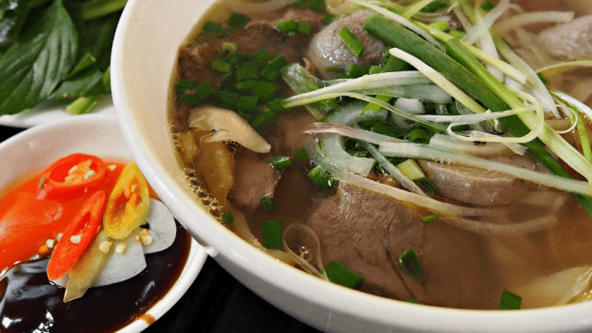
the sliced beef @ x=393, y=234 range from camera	8.4 inches
